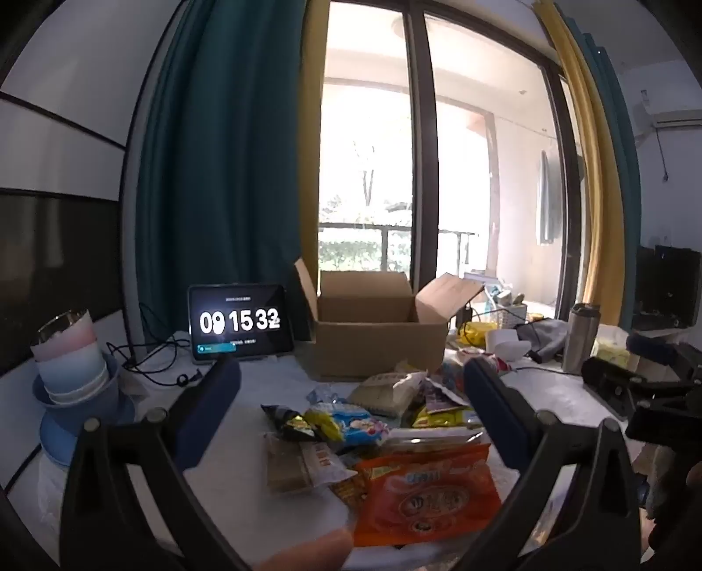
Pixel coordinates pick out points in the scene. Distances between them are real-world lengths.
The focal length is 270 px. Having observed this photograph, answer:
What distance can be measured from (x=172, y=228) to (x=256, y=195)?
0.236m

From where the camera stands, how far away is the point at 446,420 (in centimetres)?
30.2

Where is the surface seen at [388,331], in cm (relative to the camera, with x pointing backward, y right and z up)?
(-50.3, 7.6, -9.1)

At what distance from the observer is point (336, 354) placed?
1.640 feet

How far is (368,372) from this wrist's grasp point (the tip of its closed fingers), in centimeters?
40.8

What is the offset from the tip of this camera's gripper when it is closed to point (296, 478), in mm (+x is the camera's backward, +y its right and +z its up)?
(-98, -56, -173)

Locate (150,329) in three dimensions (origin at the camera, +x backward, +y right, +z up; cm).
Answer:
(-54.3, -50.6, -11.7)

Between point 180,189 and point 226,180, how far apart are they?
4.77 inches

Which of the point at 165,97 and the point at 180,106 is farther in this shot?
the point at 180,106

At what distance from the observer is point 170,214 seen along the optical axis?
553 mm

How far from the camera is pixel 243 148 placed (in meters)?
0.562

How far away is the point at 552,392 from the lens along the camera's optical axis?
0.409 metres

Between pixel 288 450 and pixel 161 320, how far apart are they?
1.734 feet

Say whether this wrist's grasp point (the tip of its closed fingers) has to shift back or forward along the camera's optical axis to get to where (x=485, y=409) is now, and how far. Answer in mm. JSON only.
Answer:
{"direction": "back", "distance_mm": 46}

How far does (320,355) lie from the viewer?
0.499 metres

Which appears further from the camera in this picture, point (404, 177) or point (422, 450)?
point (404, 177)

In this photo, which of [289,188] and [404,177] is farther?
[404,177]

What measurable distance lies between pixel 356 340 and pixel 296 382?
14.9 cm

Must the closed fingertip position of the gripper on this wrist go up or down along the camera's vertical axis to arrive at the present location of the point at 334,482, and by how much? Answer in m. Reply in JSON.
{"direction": "down", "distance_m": 0.170}

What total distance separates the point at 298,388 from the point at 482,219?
7.747 feet

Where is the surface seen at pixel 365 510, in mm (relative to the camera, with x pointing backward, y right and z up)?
(-198, 17, -225)

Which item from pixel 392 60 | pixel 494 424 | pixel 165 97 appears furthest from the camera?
pixel 392 60

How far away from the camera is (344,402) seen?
41.3 cm

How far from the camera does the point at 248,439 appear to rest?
329 millimetres

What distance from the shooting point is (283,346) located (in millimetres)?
619

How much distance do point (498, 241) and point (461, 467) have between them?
2.476 m

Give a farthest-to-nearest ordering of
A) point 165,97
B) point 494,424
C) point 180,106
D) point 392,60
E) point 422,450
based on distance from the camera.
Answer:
point 392,60, point 180,106, point 165,97, point 422,450, point 494,424
